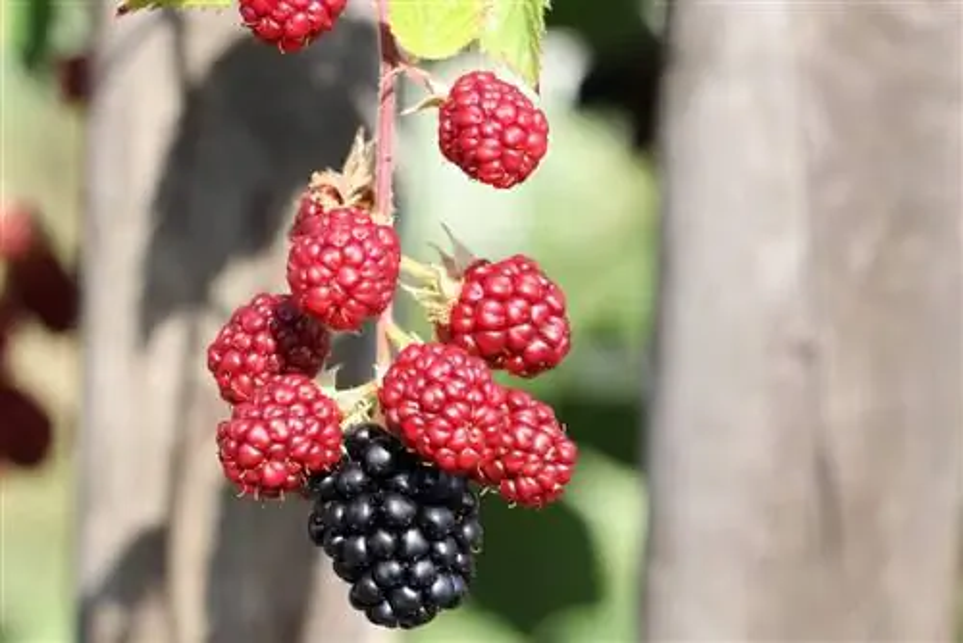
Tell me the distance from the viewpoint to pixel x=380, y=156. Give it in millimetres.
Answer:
Roughly 297 millimetres from the viewpoint.
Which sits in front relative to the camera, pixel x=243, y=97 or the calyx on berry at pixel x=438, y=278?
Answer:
The calyx on berry at pixel x=438, y=278 sits closer.
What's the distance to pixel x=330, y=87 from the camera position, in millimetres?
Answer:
Estimated at 403 millimetres.
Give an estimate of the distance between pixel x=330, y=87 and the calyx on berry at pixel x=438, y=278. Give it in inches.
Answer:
My estimate is 4.0 inches.
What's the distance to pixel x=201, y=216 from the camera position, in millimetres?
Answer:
Maybe 408 millimetres.
